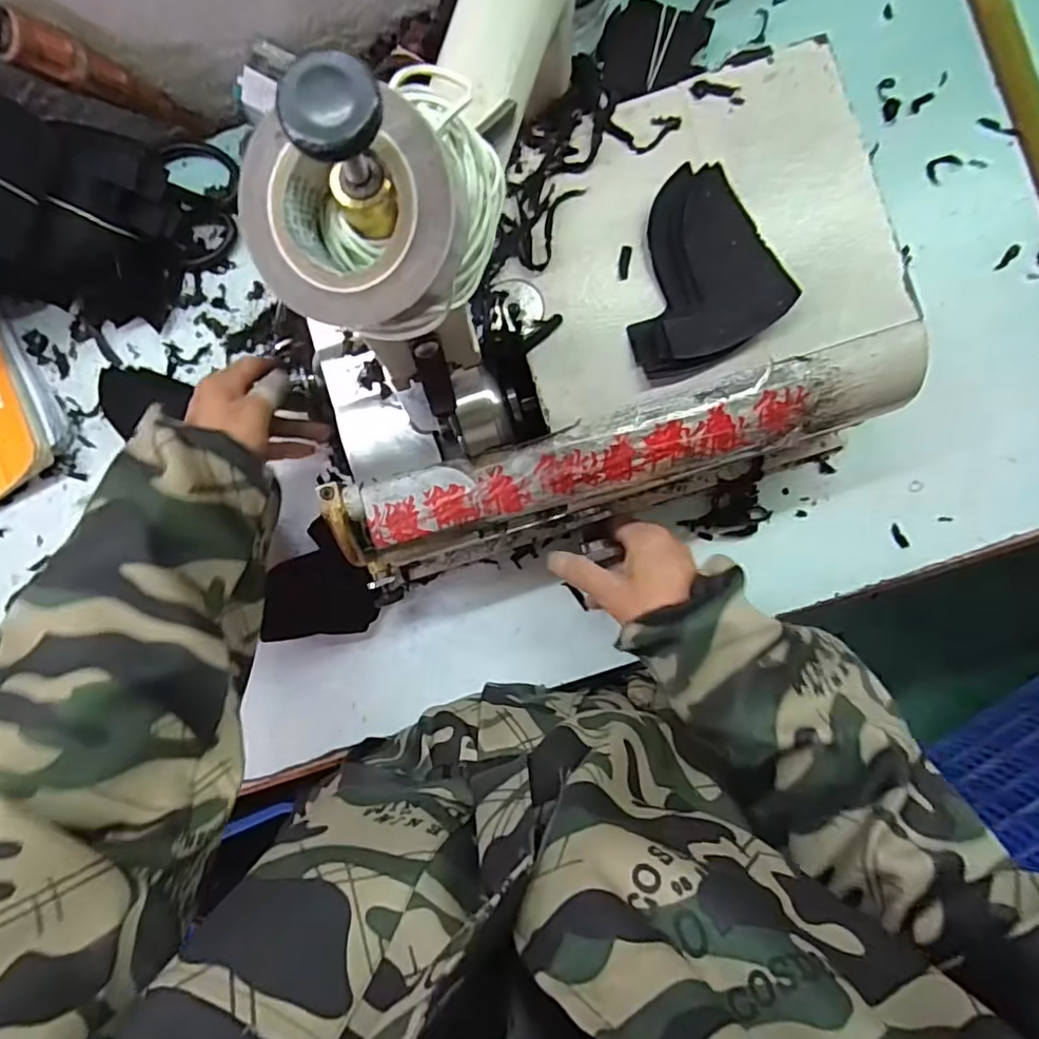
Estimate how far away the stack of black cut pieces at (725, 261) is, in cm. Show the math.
Opposite edges: (668, 178), (766, 330)
True span ≈ 10.3 cm
Span in the image = √((766 − 668)² + (330 − 178)²) = 181 px
Focal length ≈ 600 px
Distance = focal length × true span ÷ span in the image = 600 × 10.3 ÷ 181 = 34.1 cm
